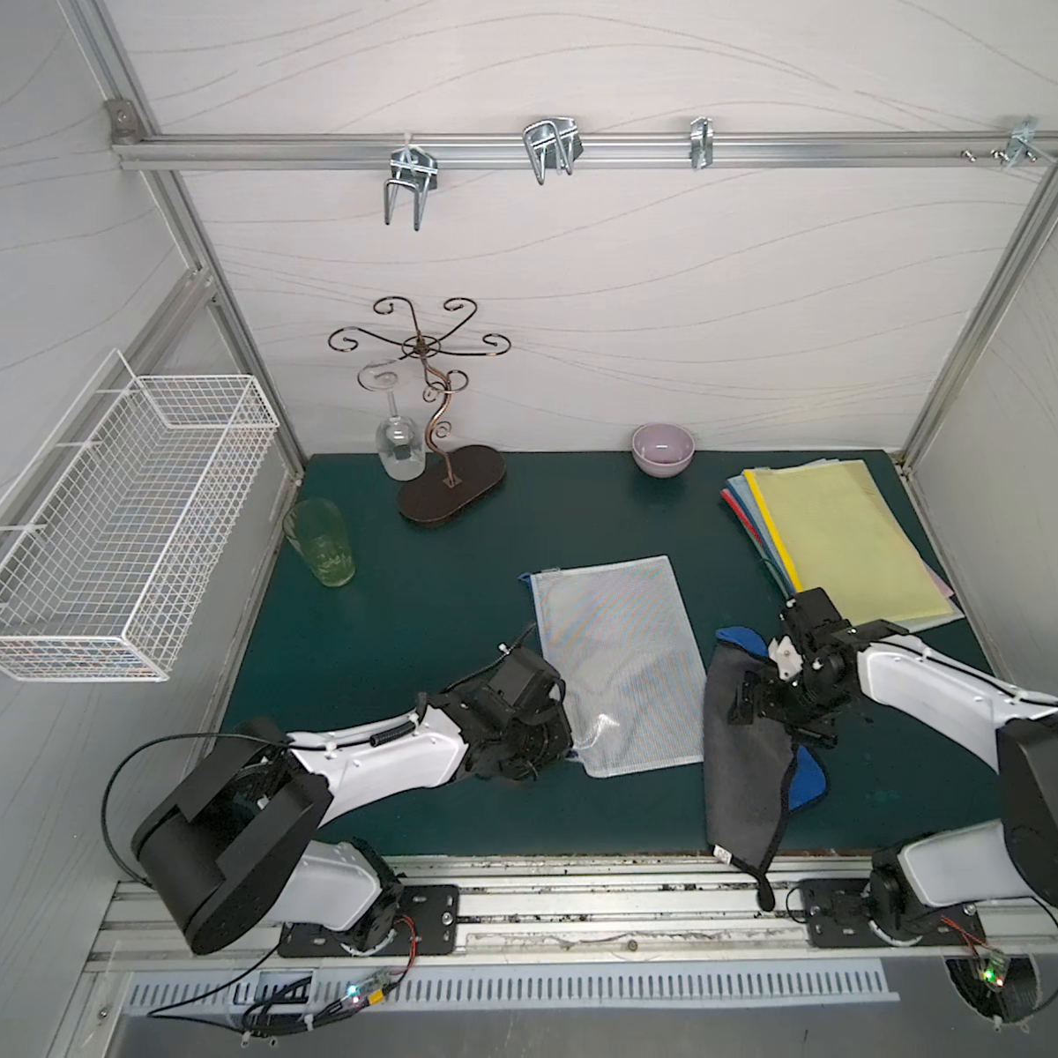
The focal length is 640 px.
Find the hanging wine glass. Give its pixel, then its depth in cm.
(398, 452), 98.1 cm
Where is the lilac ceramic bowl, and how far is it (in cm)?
(659, 451), 121.4 cm
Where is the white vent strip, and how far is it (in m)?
(820, 979), 0.716 m
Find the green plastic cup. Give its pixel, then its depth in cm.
(325, 550), 101.3 cm
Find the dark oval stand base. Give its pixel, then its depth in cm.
(454, 484), 118.5 cm
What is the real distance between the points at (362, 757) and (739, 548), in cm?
78.6
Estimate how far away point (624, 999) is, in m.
0.708
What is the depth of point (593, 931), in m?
0.745
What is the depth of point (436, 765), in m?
0.588
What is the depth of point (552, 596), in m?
1.053
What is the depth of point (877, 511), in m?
1.162
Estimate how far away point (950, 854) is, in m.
0.585
